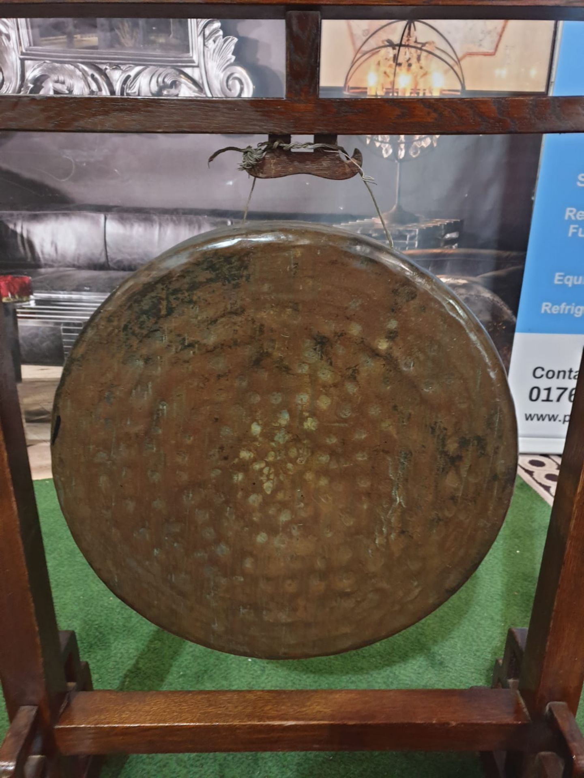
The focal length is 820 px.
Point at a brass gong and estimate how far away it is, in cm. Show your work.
Position in the image: (282, 440)
Endpoints: (55, 431), (516, 449)
Apparent size = √((516 − 55)² + (449 − 431)²) = 461 px
Actual size ≈ 53.6 cm
Depth = focal length × actual size ÷ apparent size = 820 × 53.6 ÷ 461 = 95.3 cm
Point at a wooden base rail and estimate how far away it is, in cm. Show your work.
Position in the image: (289, 719)
Endpoints: (55, 727), (526, 719)
Apparent size = √((526 − 55)² + (727 − 719)²) = 471 px
Actual size ≈ 59.6 cm
Depth = focal length × actual size ÷ apparent size = 820 × 59.6 ÷ 471 = 103.8 cm
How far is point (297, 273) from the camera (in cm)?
90.9
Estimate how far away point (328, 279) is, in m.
0.91
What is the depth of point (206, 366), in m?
0.94
